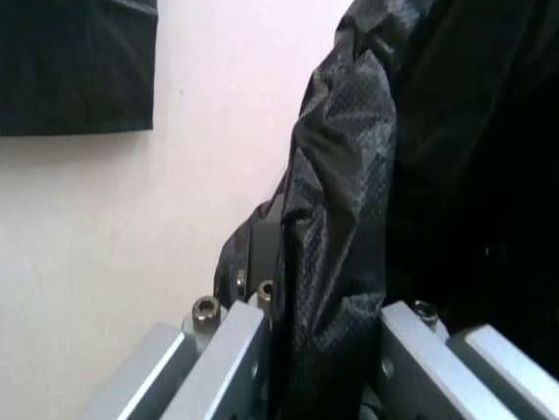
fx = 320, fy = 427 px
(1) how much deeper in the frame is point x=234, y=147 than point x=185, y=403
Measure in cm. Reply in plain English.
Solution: 54.6 cm more distance.
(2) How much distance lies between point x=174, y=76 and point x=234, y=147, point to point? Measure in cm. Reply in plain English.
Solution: Best guess: 16.5 cm.
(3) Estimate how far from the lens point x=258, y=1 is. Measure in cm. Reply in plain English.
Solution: 57.0 cm from the camera.
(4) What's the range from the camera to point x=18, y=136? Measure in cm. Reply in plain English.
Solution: About 33.8 cm.
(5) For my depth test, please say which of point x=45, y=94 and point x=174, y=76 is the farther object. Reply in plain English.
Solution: Farther: point x=174, y=76
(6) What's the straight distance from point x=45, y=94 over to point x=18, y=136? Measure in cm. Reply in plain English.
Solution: 5.3 cm or so.
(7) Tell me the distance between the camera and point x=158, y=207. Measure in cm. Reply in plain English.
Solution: Depth: 50.2 cm.
